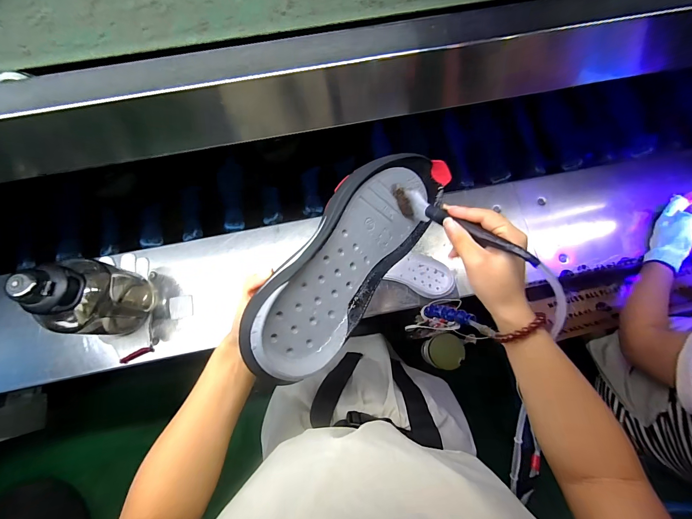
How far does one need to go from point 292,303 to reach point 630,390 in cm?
71.1

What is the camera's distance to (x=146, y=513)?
263 mm

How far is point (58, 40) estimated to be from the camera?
0.975 feet

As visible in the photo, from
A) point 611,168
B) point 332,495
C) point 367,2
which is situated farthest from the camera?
point 611,168

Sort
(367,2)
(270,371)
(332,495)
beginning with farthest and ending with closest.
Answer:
(367,2)
(270,371)
(332,495)

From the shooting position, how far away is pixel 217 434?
305mm

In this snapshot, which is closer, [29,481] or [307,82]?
[307,82]

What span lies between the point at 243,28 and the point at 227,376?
34.2 cm

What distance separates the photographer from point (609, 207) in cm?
70.1

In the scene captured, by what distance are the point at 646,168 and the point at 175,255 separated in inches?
39.41

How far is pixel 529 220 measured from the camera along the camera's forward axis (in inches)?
27.49

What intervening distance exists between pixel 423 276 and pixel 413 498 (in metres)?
0.453

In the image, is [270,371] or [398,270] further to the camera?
[398,270]

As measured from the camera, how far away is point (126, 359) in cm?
56.1

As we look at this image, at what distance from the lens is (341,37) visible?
0.313 metres

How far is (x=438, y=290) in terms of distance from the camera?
0.622m

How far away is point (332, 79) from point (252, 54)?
1.486 feet

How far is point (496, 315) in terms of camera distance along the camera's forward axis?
30.7 centimetres

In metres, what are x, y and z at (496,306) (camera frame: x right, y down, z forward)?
(0.142, 0.045, 0.304)

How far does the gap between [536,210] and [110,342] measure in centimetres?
87.2

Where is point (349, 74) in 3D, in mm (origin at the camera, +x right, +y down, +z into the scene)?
(7, -398, 692)

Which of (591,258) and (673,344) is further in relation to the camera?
(591,258)

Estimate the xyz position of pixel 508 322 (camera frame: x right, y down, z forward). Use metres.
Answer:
(0.152, 0.059, 0.302)
